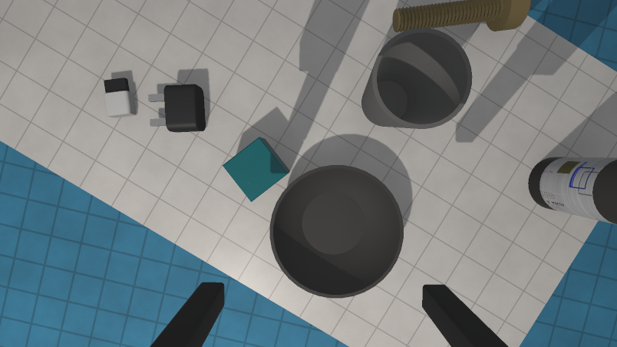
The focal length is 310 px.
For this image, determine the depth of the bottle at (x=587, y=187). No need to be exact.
24 centimetres
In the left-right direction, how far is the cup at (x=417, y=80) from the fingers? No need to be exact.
8 centimetres right
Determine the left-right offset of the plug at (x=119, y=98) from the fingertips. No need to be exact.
18 centimetres left
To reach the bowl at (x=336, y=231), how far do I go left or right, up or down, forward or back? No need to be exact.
2 centimetres right; 0 centimetres up; 12 centimetres forward
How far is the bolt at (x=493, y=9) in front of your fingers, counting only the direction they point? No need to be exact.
10 centimetres
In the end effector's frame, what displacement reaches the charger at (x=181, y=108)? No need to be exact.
12 centimetres left; 12 centimetres up; 10 centimetres forward
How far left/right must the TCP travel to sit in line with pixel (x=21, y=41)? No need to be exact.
28 centimetres left
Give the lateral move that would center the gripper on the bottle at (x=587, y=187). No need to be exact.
20 centimetres right
